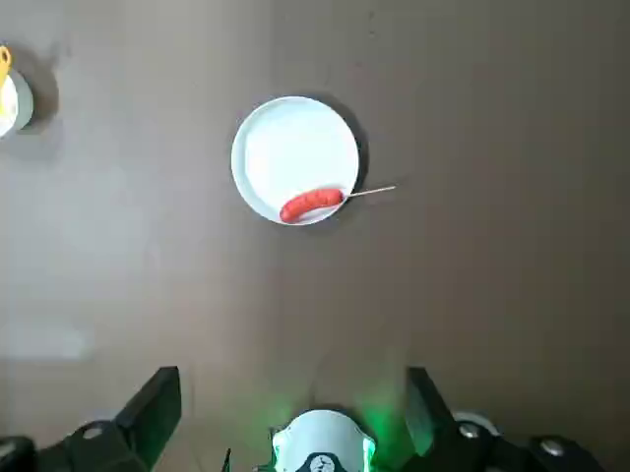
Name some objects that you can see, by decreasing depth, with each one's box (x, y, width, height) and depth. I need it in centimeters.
1. white plate: [231, 96, 128, 129]; 55.9 cm
2. red sausage on stick: [281, 186, 115, 37]; 55.5 cm

